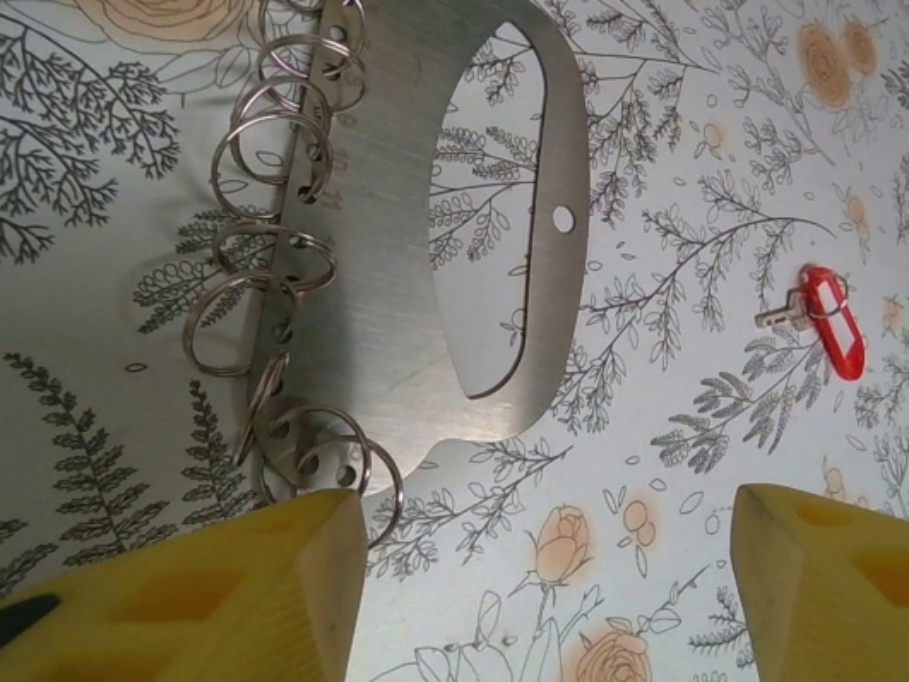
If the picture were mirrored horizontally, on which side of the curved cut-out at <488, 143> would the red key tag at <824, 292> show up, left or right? left
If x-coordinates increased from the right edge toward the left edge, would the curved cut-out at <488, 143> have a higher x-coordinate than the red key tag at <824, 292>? yes
